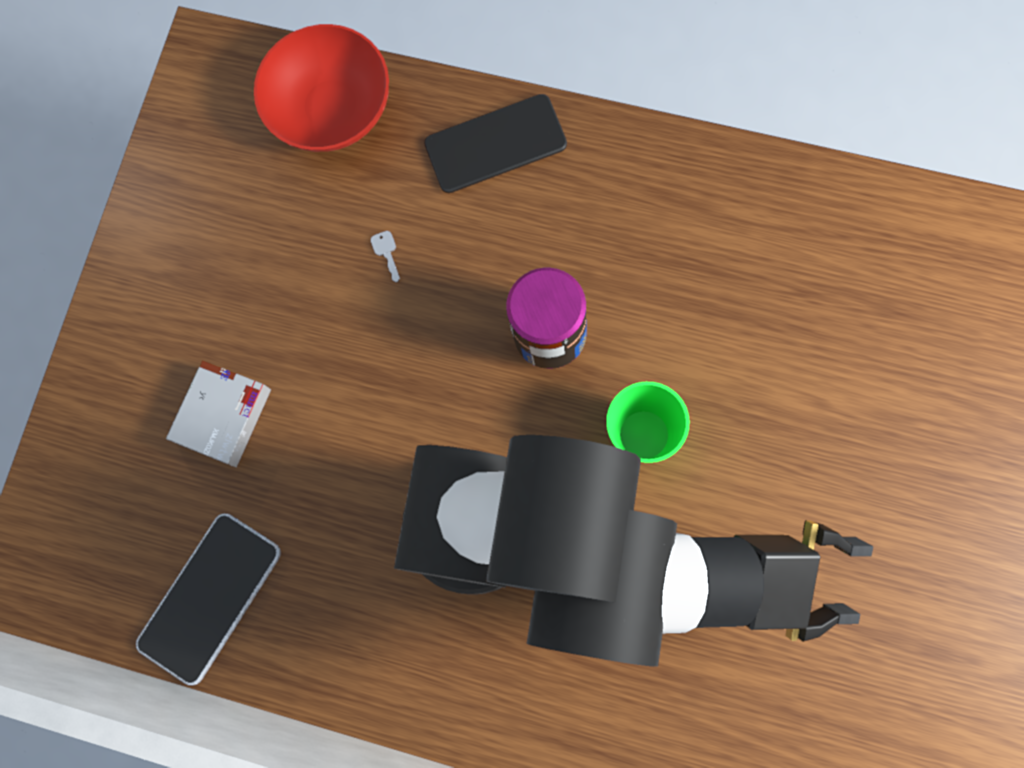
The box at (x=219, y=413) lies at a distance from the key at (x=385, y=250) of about 24 cm.
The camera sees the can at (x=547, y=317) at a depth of 100 cm.
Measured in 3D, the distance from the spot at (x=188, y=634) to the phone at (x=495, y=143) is 59 cm.
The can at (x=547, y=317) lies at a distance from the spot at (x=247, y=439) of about 34 cm.
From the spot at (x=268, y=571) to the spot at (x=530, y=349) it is 34 cm.
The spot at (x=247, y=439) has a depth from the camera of 110 cm.
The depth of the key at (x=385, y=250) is 114 cm.
